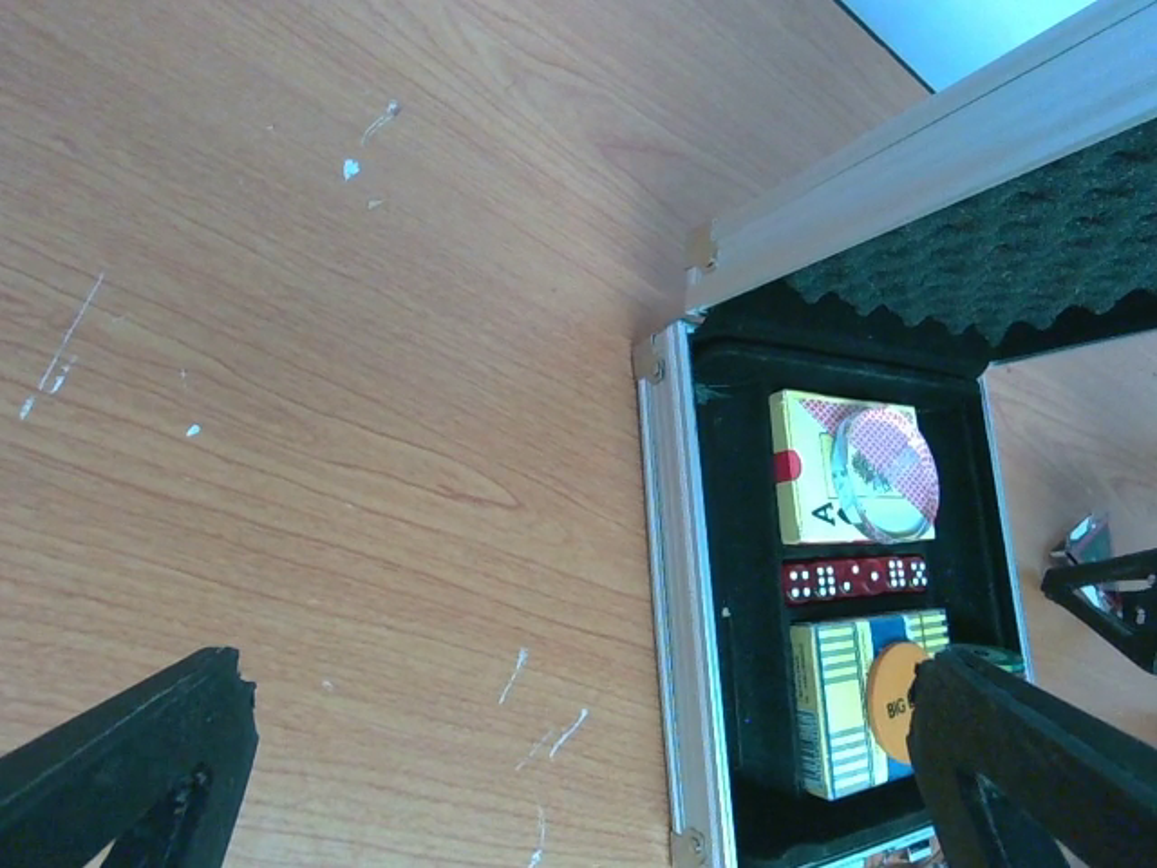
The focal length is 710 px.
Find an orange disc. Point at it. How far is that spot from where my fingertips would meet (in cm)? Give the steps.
Where the fingertips would meet: pixel (582, 695), depth ~ 9.5 cm
Orange disc: pixel (893, 669), depth ~ 29.3 cm
Forward = object depth - fingertip depth = 29.3 - 9.5 = 19.8 cm
Right of the fingertips ~ 13.3 cm
Down from the fingertips ~ 6.3 cm
Straight-line distance = sqrt(forward**2 + right**2 + down**2) = sqrt(19.8**2 + 13.3**2 + 6.3**2) = 24.7 cm
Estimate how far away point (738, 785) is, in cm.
27.0
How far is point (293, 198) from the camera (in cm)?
23.8
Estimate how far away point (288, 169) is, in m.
0.239
